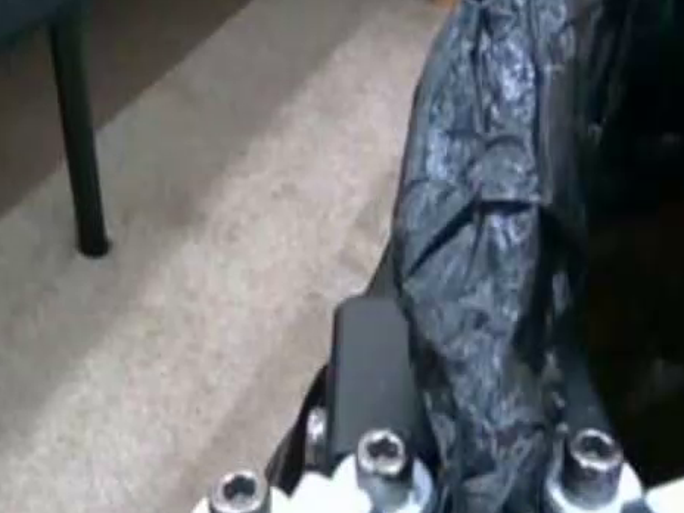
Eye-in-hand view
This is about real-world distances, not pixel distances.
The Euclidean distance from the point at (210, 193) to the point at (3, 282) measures 8.0 in.
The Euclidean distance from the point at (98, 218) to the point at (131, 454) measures 7.8 in.
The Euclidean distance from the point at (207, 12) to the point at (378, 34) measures 9.4 in.
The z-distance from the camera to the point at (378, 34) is 40.0 in.
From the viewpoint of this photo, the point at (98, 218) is 26.3 in away.
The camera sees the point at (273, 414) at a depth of 22.6 in.
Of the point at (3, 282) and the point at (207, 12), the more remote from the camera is the point at (207, 12).
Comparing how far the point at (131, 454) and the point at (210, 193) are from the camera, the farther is the point at (210, 193).
